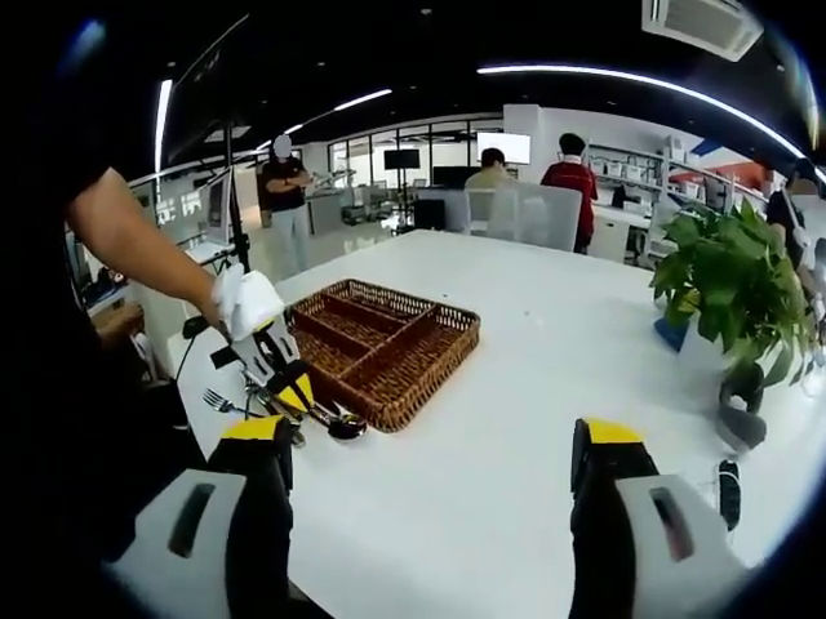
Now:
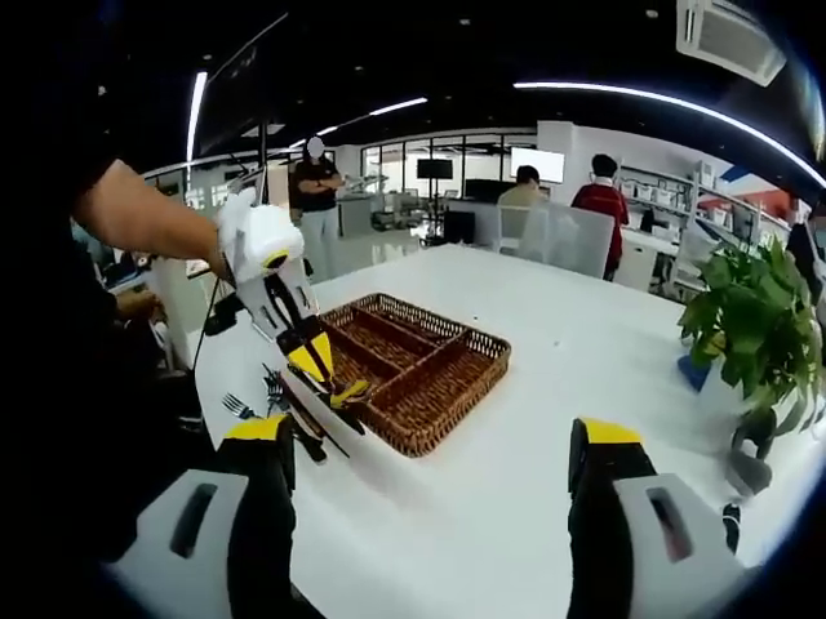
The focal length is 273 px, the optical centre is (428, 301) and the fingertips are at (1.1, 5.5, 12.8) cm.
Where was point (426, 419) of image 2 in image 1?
[399, 394]
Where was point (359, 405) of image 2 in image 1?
[331, 383]
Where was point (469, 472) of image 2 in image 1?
[445, 442]
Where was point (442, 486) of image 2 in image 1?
[417, 457]
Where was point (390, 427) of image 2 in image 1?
[362, 402]
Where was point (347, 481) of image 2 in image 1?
[324, 457]
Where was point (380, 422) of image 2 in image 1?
[352, 398]
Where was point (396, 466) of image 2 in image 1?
[371, 440]
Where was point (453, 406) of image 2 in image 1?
[424, 377]
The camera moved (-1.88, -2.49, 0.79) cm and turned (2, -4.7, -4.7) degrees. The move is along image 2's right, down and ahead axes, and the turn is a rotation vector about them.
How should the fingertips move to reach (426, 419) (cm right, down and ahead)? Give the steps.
Same point in image 1: (399, 394)
Lens distortion: too large to triangulate
Depth ~ 35.9 cm
Right of the camera ~ -0.3 cm
Down from the camera ~ 16.7 cm
Offset = (right, down, depth) - fingertips = (-0.3, 16.7, 35.9) - (1.1, 5.5, 12.8) = (-1.4, 11.2, 23.1) cm
Is that point where the fingertips would close? no
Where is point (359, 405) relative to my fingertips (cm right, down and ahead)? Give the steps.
Same point in image 1: (331, 383)
Lens distortion: too large to triangulate
Depth ~ 34.2 cm
Right of the camera ~ -9.4 cm
Down from the camera ~ 14.1 cm
Offset = (right, down, depth) - fingertips = (-9.4, 14.1, 34.2) - (1.1, 5.5, 12.8) = (-10.5, 8.6, 21.4) cm
Is that point where the fingertips would close? no
